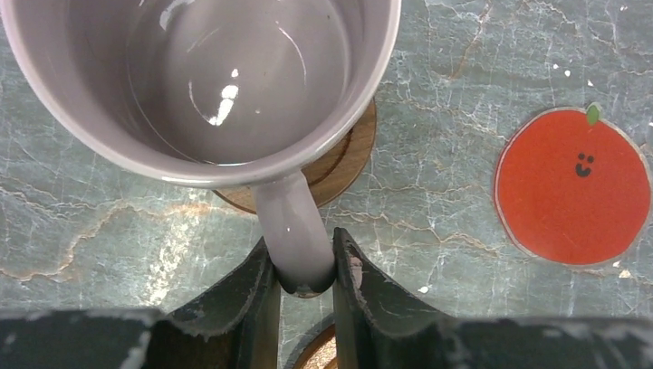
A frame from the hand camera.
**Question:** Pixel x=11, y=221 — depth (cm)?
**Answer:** 17.0 cm

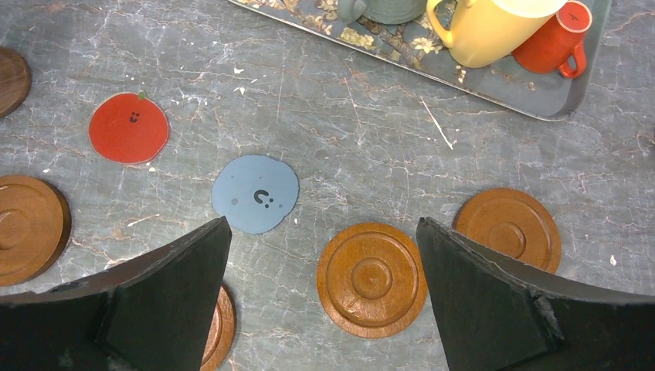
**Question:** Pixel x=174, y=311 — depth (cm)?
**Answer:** 9.5 cm

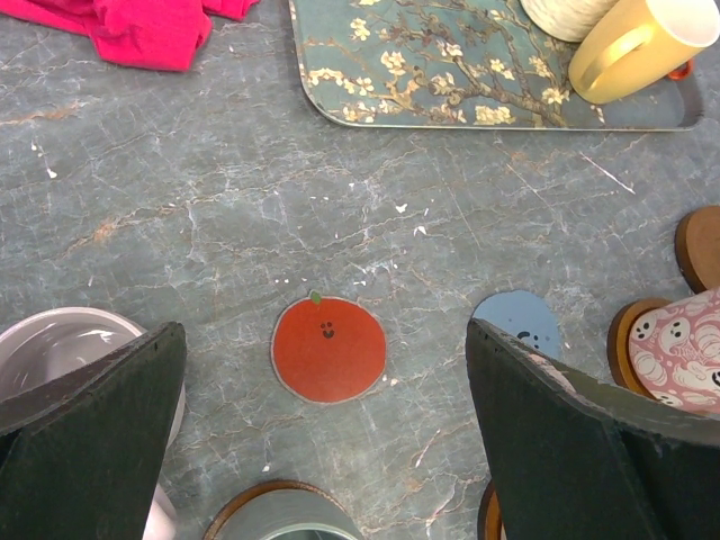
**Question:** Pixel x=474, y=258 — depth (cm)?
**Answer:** 42.0 cm

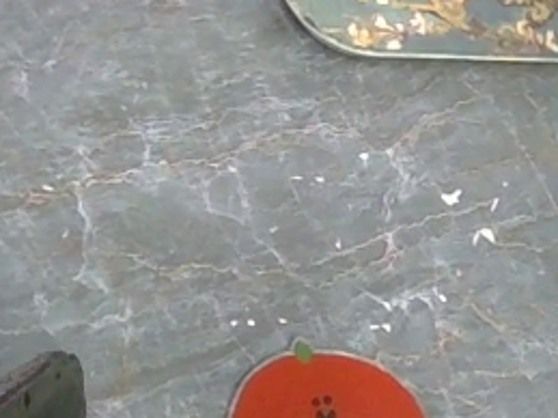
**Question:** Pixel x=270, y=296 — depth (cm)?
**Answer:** 40.3 cm

